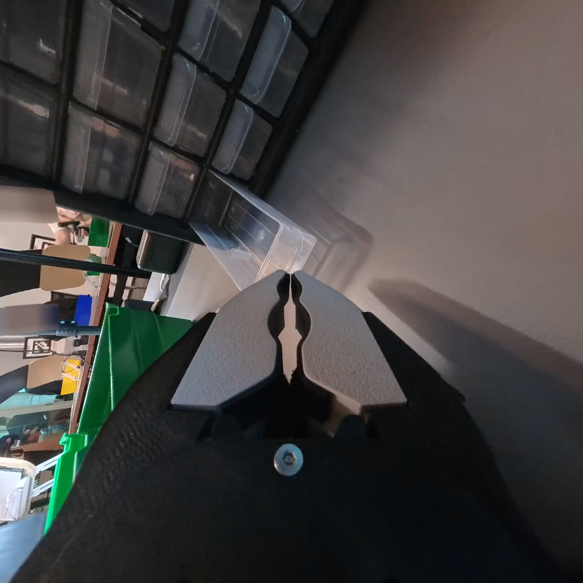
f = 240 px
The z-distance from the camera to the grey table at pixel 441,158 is 0.130 metres.
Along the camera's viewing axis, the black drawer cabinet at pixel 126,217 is 0.206 metres out.
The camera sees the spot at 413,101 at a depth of 0.147 metres.
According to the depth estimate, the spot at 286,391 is 0.184 metres from the camera.
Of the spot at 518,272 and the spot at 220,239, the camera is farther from the spot at 220,239.
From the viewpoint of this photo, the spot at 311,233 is 0.198 metres away.
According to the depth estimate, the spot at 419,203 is 0.135 metres from the camera.
